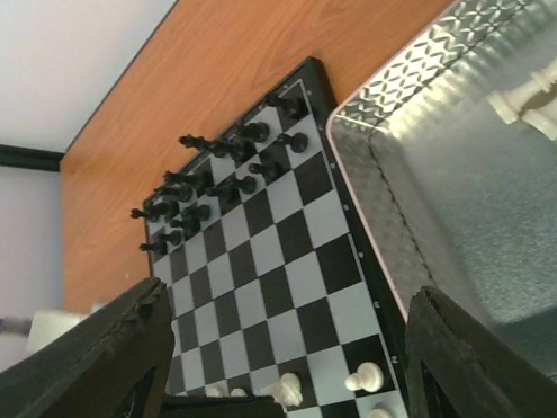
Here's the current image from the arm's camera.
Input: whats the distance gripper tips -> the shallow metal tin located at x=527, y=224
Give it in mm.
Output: My estimate: 181mm.
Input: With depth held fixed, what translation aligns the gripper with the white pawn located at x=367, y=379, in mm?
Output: Needs 44mm right and 161mm down to point at the white pawn located at x=367, y=379.
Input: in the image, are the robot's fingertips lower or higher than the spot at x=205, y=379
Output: In the image, the robot's fingertips appear higher than the spot at x=205, y=379.
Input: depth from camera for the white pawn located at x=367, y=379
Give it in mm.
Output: I'd estimate 254mm.
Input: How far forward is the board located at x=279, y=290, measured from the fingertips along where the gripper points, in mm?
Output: Approx. 173mm.
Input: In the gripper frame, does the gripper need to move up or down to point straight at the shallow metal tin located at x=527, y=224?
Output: In the gripper's frame, pointing straight at the shallow metal tin located at x=527, y=224 requires the gripper to move down.
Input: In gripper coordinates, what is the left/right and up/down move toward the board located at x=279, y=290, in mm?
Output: Aligning the claw with the board located at x=279, y=290 in the gripper's frame takes 10mm left and 170mm down.
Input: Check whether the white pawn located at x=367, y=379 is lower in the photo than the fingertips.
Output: Yes.
